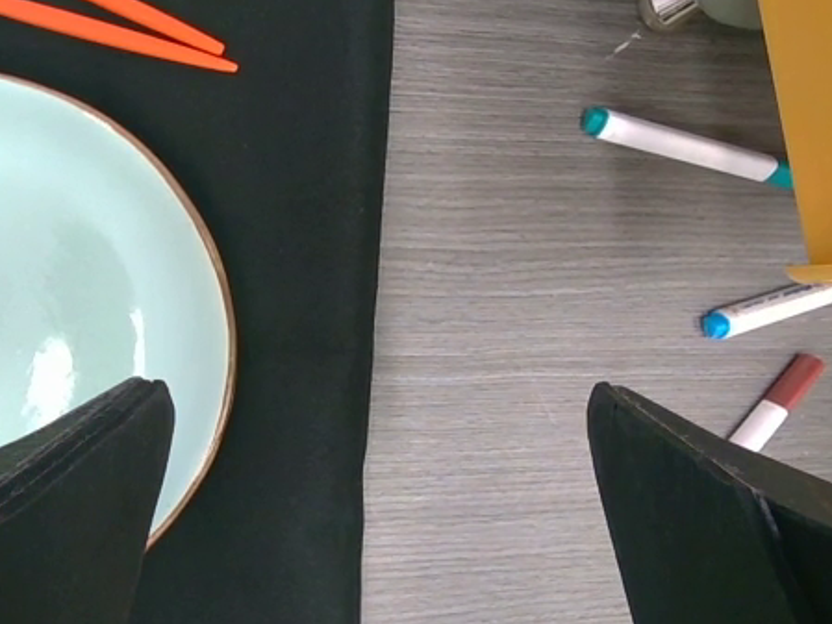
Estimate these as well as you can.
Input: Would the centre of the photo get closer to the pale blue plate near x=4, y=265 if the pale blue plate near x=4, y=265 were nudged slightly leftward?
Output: no
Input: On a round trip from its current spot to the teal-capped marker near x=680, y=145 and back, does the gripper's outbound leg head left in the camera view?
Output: no
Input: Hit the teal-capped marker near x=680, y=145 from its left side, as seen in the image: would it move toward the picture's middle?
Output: no
